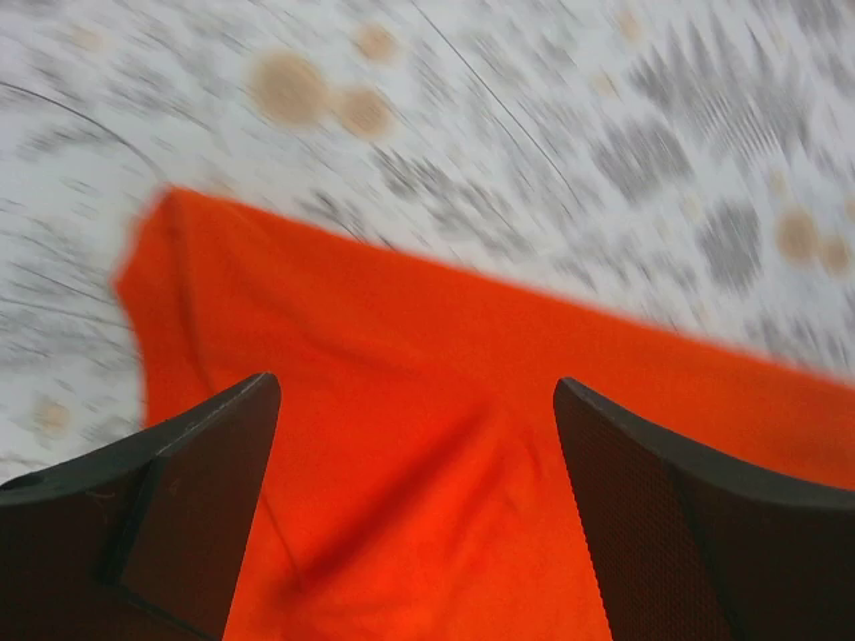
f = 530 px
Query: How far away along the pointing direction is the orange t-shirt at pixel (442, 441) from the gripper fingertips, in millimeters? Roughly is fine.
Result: 55 millimetres
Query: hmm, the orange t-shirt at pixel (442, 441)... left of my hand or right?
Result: right
